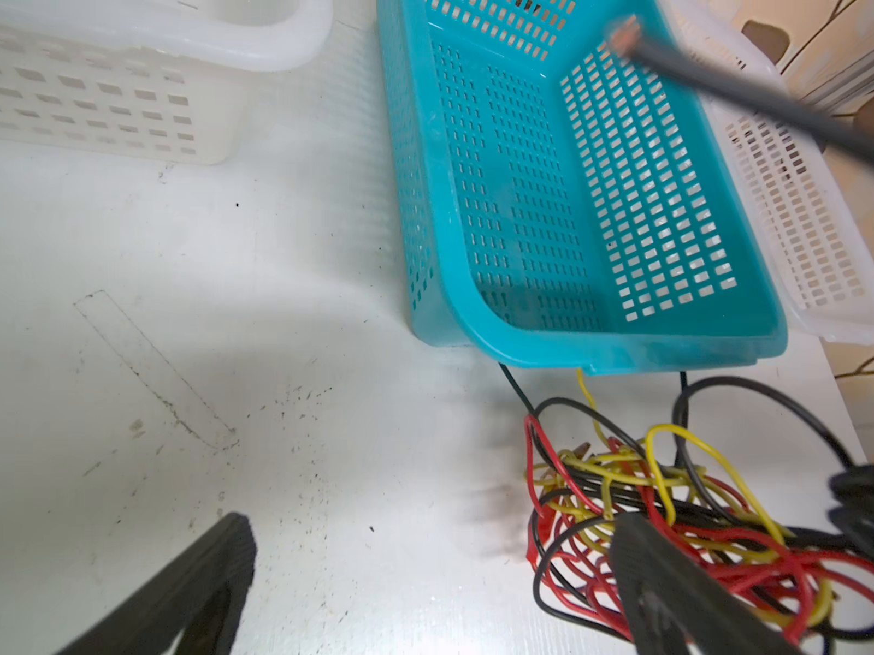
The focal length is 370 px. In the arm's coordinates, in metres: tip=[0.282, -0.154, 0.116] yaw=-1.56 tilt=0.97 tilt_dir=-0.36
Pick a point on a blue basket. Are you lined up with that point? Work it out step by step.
Blue basket: at (608, 351)
Spot straight below the gripper: (329, 519)
Gap right in the picture ≈ 0.080 m
Gap up in the picture ≈ 0.059 m
Picture right, in the arm's axes = (cos(yaw), sin(yaw)) = (cos(-1.56), sin(-1.56)) = (0.011, -1.000)
Picture up, in the arm's axes = (-sin(yaw), cos(yaw)) = (1.000, 0.011)
Move = gap right × picture right + gap up × picture up = 0.080 × (0.011, -1.000) + 0.059 × (1.000, 0.011) = (0.060, -0.079) m
Target = tip + move = (0.282, -0.154) + (0.060, -0.079) = (0.342, -0.233) m
Length of the move = √(0.060² + (-0.079)²) = 0.099 m
Lined up (within 0.02 m)? 0.099 ≥ 0.02, so no
